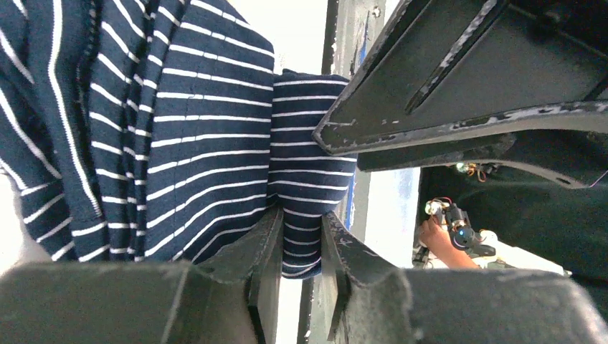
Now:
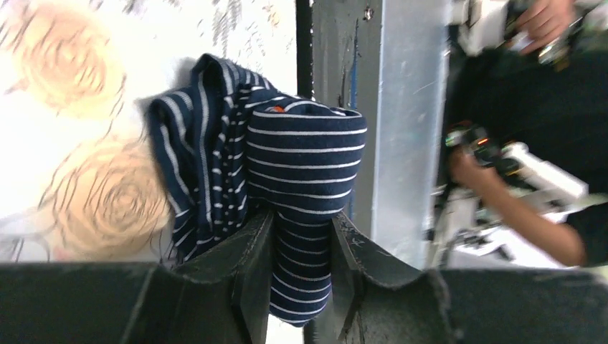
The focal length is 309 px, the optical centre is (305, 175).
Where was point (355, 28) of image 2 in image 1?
[366, 17]
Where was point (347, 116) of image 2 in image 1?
moved
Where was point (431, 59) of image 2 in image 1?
hidden
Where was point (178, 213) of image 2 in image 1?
moved
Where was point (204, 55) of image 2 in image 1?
out of view
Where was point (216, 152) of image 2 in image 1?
moved
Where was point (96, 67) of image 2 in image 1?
out of view
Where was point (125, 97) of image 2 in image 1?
out of view
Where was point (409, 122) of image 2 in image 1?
hidden
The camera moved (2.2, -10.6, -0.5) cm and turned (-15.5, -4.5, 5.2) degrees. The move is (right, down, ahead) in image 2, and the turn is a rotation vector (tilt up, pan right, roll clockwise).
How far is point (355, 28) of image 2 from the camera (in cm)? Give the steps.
Same point in image 1: (366, 17)
Lens distortion: small
With the camera's turn undone = (366, 17) rotated by (15.5, 4.5, -5.2) degrees = (385, -122)
Disparity in y = -122 - 28 = -150 px
Pixels from centre = -122 - 175 = -297 px
Depth = (focal length * move down - pixels from centre * move ahead) / disparity = (309 * (-10.6) - (-297) * (-0.5)) / (-150) = (-3275.4 - 148.5) / (-150) = -3423.9 / (-150) = 22.8 cm
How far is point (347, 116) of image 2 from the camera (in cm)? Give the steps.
Same point in image 1: it moved, so can't triangulate
Estimated depth: about 11.6 cm
